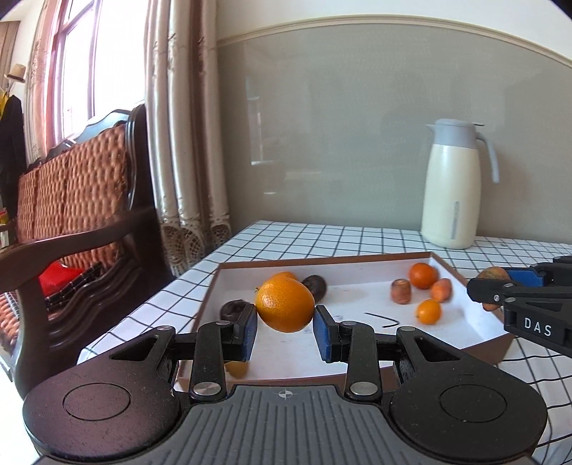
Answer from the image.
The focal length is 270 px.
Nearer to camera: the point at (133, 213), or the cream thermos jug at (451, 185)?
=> the cream thermos jug at (451, 185)
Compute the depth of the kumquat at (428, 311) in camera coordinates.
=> 28.7 cm
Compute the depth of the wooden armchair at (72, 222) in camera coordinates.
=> 81.9 cm
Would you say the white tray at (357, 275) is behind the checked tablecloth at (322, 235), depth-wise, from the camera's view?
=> nope
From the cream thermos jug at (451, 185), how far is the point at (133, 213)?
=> 81.1 cm
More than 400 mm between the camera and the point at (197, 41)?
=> yep
